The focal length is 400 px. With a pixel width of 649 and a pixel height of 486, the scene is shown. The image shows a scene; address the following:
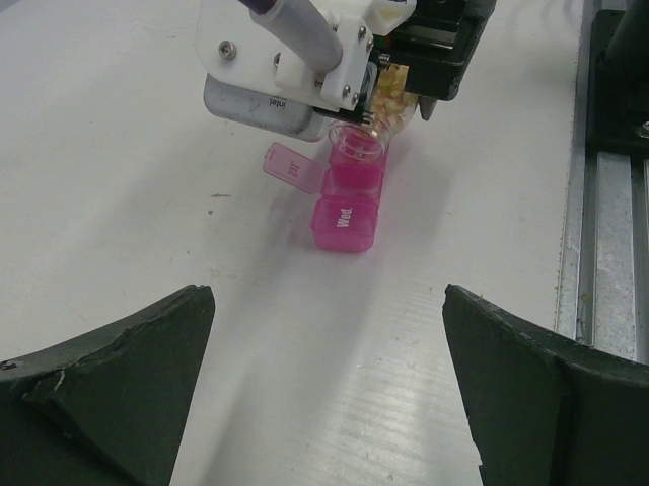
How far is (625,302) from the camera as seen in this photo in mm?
224

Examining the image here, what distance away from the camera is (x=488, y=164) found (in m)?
0.289

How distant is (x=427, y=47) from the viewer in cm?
15.6

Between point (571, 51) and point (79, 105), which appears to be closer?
point (571, 51)

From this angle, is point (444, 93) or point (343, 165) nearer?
point (444, 93)

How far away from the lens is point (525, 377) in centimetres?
8.6

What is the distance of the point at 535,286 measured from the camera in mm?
231

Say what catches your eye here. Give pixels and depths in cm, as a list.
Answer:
- metal rail (608, 233): 25.0 cm

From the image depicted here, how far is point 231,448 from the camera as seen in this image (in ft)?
0.644

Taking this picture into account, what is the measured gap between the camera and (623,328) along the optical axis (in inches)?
8.48

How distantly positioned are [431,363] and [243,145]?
0.223 metres

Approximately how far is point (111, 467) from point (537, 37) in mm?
455

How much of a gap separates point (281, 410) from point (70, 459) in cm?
14.3

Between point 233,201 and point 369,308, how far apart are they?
12.9cm

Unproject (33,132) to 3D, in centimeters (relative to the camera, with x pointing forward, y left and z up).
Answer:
(36.5, 27.1, 10.7)

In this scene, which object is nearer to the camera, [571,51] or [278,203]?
[278,203]

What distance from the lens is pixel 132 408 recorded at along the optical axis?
0.301ft

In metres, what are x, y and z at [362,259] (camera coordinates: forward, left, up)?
(0.253, -0.024, -0.008)
